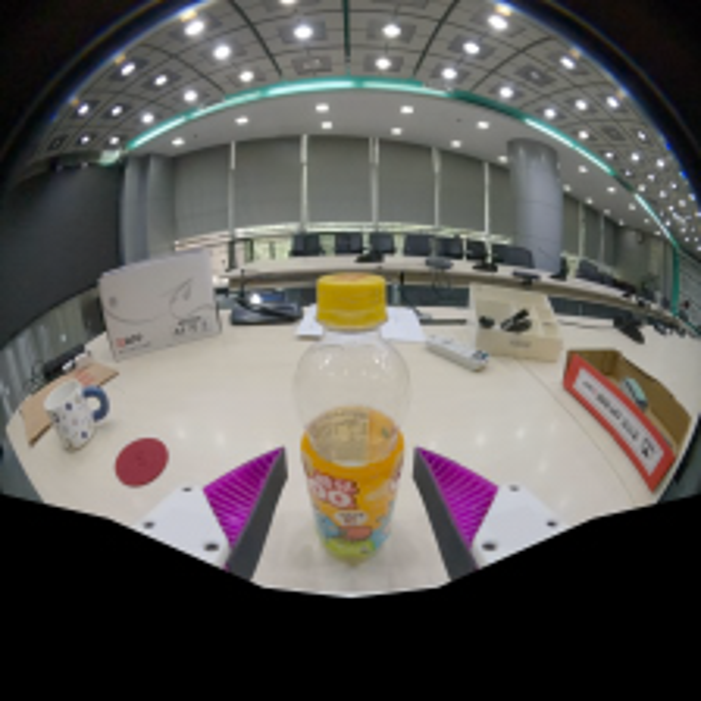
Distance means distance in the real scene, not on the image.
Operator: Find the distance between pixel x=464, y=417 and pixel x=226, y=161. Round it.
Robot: The direct distance between pixel x=464, y=417 and pixel x=226, y=161 works out to 5.6 meters.
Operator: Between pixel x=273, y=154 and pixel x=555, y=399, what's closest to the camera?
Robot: Between pixel x=555, y=399 and pixel x=273, y=154, the nearer to the camera turns out to be pixel x=555, y=399.
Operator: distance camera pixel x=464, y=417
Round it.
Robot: The camera sees pixel x=464, y=417 at a depth of 0.3 meters.
